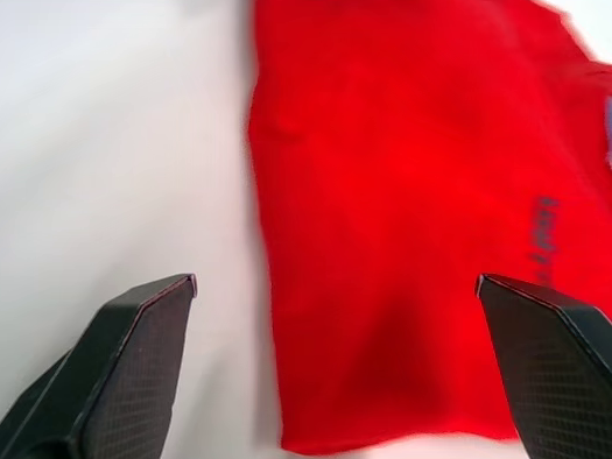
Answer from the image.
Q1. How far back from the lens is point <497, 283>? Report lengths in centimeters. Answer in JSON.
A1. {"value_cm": 9.3}

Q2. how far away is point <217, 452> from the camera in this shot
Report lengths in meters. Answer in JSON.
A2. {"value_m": 0.104}

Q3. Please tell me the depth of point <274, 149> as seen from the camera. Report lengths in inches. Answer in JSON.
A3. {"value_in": 5.8}

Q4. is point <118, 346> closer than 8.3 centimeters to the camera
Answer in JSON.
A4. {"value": true}

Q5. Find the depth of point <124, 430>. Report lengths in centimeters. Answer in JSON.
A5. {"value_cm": 6.5}

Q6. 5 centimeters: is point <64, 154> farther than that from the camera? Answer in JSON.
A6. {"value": true}

